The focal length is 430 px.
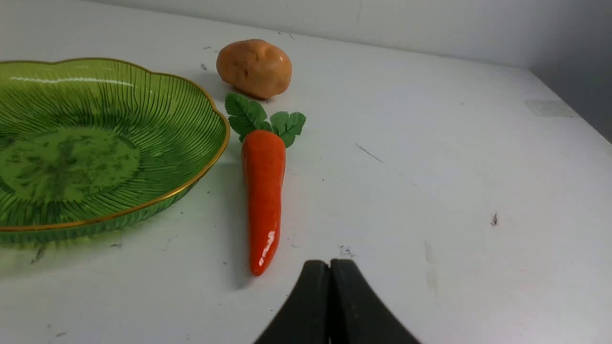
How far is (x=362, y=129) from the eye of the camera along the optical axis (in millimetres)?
493

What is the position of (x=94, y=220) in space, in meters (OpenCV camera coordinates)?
(-0.134, 0.025, 0.265)

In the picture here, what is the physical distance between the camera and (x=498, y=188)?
43.5 cm

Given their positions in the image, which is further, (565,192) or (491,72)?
(491,72)

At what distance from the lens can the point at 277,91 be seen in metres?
0.497

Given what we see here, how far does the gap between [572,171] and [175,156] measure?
0.421 metres

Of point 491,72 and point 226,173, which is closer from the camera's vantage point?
point 226,173

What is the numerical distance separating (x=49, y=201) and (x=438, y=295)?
0.292m

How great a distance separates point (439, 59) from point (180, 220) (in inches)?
21.28

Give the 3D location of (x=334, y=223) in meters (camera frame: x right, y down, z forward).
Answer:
(0.016, 0.036, 0.355)

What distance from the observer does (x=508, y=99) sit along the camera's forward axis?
61.8 centimetres

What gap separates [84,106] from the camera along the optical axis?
16.18 inches

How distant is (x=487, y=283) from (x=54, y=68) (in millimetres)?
420

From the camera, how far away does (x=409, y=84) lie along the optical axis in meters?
0.612

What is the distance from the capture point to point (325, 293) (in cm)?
9.5

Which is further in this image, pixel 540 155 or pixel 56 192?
pixel 540 155

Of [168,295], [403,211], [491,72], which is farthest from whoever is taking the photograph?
[491,72]

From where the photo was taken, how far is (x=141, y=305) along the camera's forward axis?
264 millimetres

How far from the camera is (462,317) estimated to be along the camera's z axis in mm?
301

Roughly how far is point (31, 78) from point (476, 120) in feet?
1.603

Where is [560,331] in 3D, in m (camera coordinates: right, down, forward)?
(0.171, 0.106, 0.304)

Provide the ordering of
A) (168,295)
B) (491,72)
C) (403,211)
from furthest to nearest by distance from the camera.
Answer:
(491,72) → (403,211) → (168,295)
